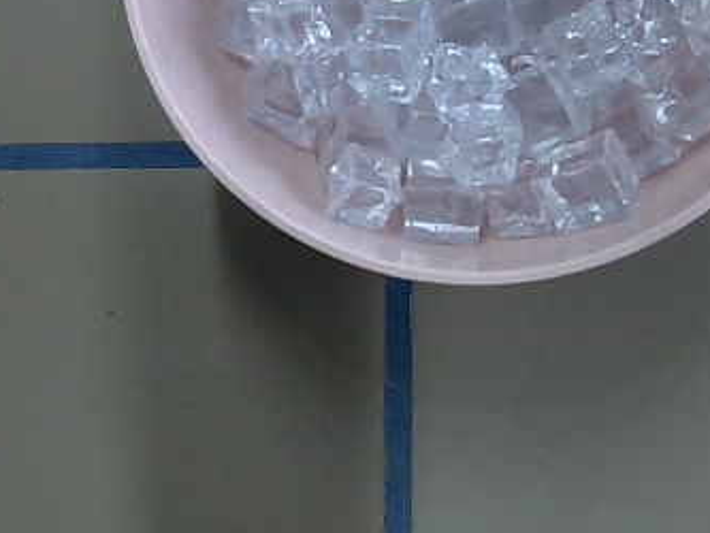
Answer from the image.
Along the viewing direction, how far away is point 276,244?
=> roughly 0.372 meters
Using depth, how far is point 676,273 from point 393,357?
=> roughly 0.106 meters
Depth of point 676,273 from the viewer?
=> roughly 0.354 meters
How far from point 133,163 is point 22,502?
=> roughly 0.137 meters
how far away is point 133,163 from the camera in this shot
=> roughly 0.379 meters
